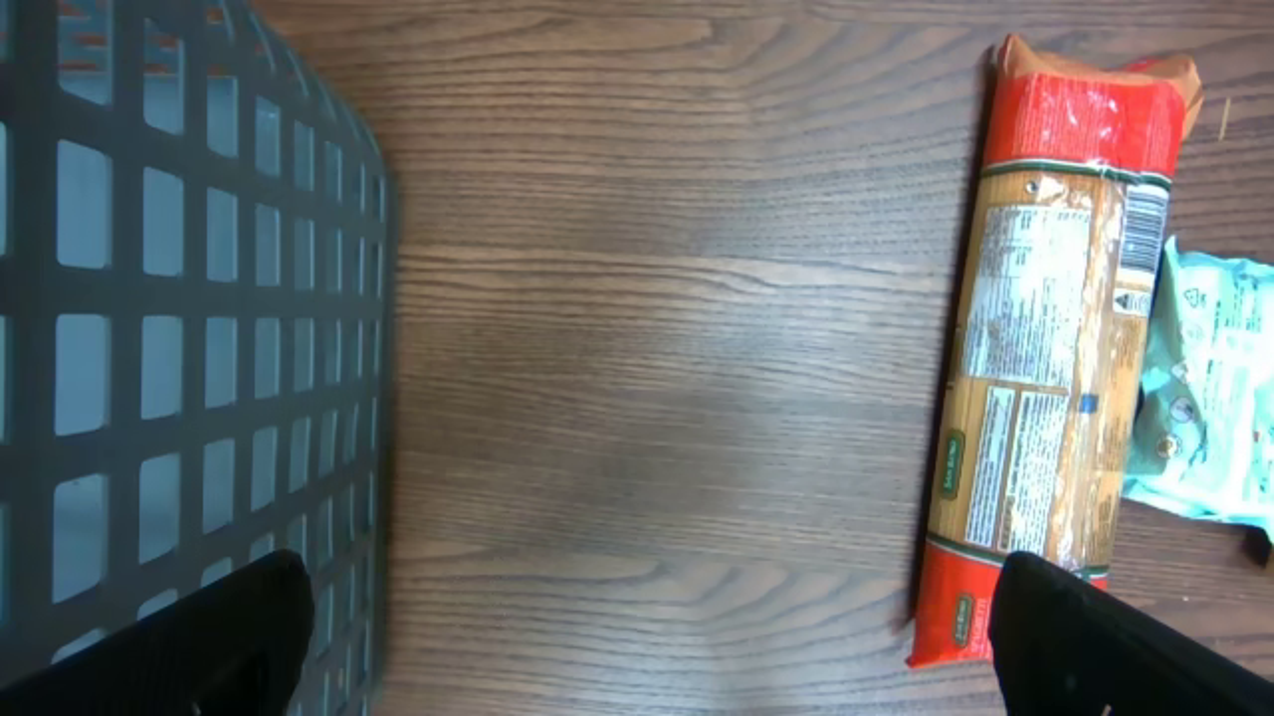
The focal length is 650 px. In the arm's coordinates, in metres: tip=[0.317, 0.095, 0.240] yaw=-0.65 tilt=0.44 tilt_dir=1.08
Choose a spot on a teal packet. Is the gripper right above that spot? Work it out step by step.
Teal packet: pixel (1201, 456)
Going straight down, the gripper lands at: (672, 416)
Gap right in the image ≈ 0.242 m
Gap up in the image ≈ -0.011 m
Image right, in the arm's axes = (cos(yaw), sin(yaw)) = (cos(-0.65), sin(-0.65)) = (0.796, -0.605)
Image up, in the arm's axes = (-sin(yaw), cos(yaw)) = (0.605, 0.796)
Move = gap right × image right + gap up × image up = 0.242 × (0.796, -0.605) + (-0.011) × (0.605, 0.796) = (0.186, -0.155) m
Goal = tip + move = (0.317, 0.095) + (0.186, -0.155) = (0.503, -0.060) m
Distance to move = √(0.186² + (-0.155)²) = 0.242 m
Lined up (within 0.02 m)? 0.242 ≥ 0.02, so no
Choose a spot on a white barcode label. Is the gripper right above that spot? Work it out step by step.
White barcode label: pixel (1147, 197)
Going straight down, the gripper lands at: (672, 416)
Gap right in the image ≈ 0.214 m
Gap up in the image ≈ 0.106 m
Image right, in the arm's axes = (cos(yaw), sin(yaw)) = (cos(-0.65), sin(-0.65)) = (0.796, -0.605)
Image up, in the arm's axes = (-sin(yaw), cos(yaw)) = (0.605, 0.796)
Move = gap right × image right + gap up × image up = 0.214 × (0.796, -0.605) + 0.106 × (0.605, 0.796) = (0.234, -0.045) m
Goal = tip + move = (0.317, 0.095) + (0.234, -0.045) = (0.551, 0.050) m
Distance to move = √(0.234² + (-0.045)²) = 0.238 m
Lined up (within 0.02 m)? 0.238 ≥ 0.02, so no
